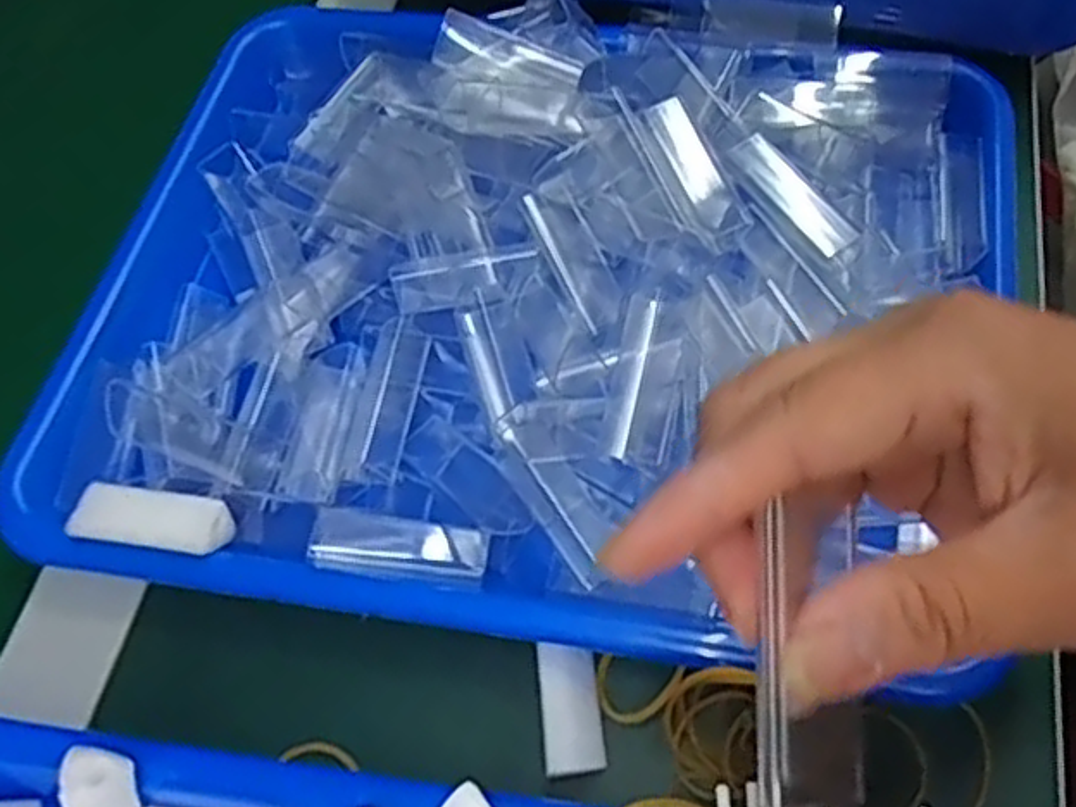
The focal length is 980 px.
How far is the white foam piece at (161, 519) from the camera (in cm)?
31.3
